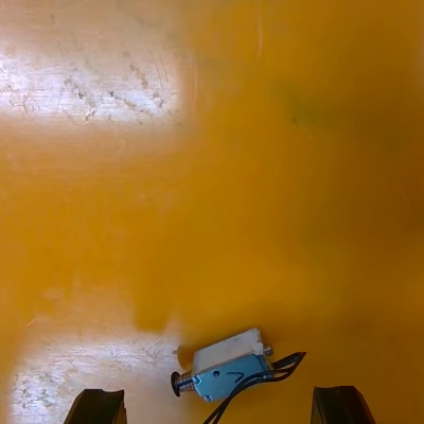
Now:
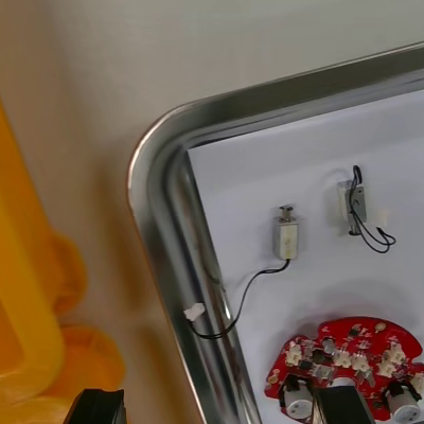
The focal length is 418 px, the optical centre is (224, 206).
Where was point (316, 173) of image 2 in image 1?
out of view
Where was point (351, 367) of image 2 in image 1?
out of view
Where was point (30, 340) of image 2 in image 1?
out of view
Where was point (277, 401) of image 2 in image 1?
out of view
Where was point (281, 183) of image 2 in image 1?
out of view
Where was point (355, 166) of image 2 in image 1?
out of view
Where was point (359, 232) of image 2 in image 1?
out of view
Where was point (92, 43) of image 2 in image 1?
out of view
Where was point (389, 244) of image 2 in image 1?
out of view
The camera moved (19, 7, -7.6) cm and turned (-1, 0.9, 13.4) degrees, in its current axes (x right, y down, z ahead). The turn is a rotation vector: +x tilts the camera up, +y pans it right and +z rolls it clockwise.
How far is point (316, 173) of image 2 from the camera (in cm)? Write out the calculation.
Same point in image 1: out of view, so can't triangulate
Estimated depth ≈ 21.7 cm
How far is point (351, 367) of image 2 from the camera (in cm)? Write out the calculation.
Same point in image 1: out of view, so can't triangulate
Estimated depth ≈ 23.9 cm
